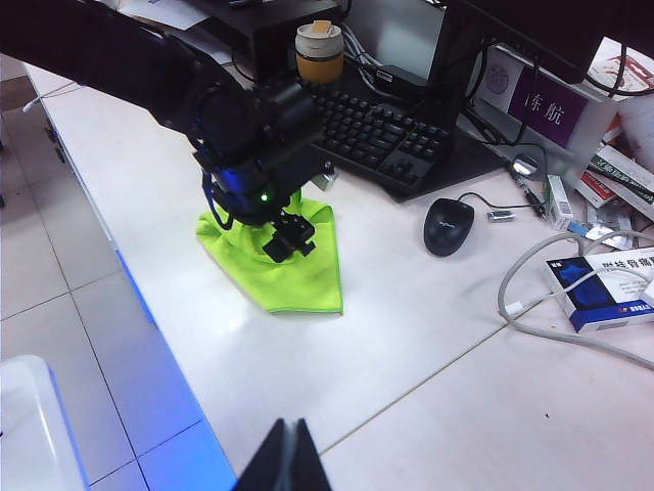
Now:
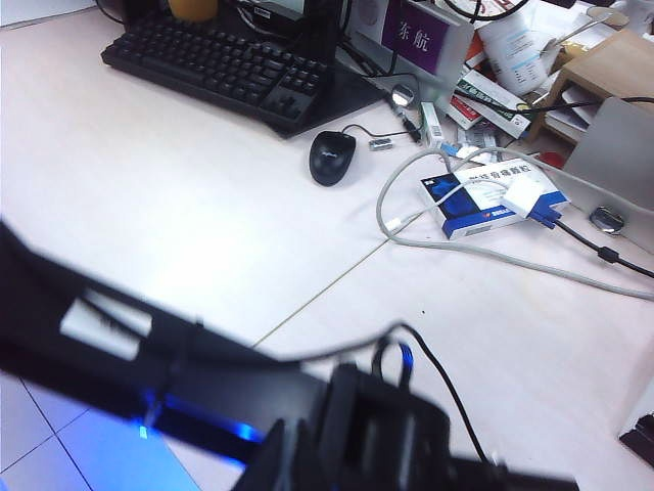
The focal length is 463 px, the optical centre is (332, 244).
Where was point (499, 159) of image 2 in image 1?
[635, 244]
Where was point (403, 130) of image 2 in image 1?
[525, 203]
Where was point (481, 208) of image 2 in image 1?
[617, 300]
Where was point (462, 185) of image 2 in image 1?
[595, 272]
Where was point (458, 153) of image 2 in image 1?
[588, 234]
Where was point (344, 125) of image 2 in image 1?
[461, 192]
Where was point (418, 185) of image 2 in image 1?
[543, 267]
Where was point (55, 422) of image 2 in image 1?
[139, 449]
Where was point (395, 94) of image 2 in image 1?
[518, 164]
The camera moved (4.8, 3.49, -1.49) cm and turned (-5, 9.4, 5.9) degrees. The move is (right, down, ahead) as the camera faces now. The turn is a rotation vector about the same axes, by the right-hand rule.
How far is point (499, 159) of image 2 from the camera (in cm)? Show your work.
Same point in image 1: (635, 244)
Lens distortion: small
Without the rotation = (635, 244) rotated by (5, -9.4, -5.9) degrees = (534, 180)
Shift in x = 534 − 499 = 35 px
Pixels from centre = 534 − 332 = 202 px
Depth = (focal length × move right − pixels from centre × move ahead) / shift = (463 × 4.8 − 202 × (-1.49)) / 35 = (2222.4 − (-300.98)) / 35 = 2523.38 / 35 = 72.1 cm
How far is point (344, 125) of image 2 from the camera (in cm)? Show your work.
Same point in image 1: (461, 192)
Lens distortion: small
Without the rotation = (461, 192) rotated by (5, -9.4, -5.9) degrees = (375, 144)
Shift in x = 375 − 344 = 31 px
Pixels from centre = 375 − 332 = 43 px
Depth = (focal length × move right − pixels from centre × move ahead) / shift = (463 × 4.8 − 43 × (-1.49)) / 31 = (2222.4 − (-64.07)) / 31 = 2286.47 / 31 = 73.8 cm
